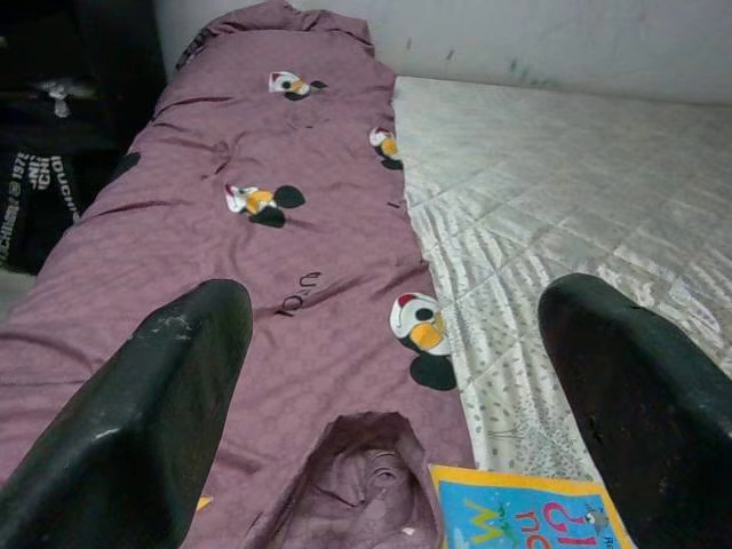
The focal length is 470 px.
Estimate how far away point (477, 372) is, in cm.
52.2
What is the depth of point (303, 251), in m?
0.62
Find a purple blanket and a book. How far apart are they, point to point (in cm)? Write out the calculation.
Purple blanket: pixel (263, 182), depth ≈ 74.7 cm
Book: pixel (492, 509), depth ≈ 38.3 cm
Offset in the image plane ≈ 43.4 cm
Depth offset = 74.7 − 38.3 = 36.4 cm
Distance = √(offset in the image plane² + depth offset²) = √(43.4² + 36.4²) = 56.6 cm
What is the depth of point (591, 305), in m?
0.08
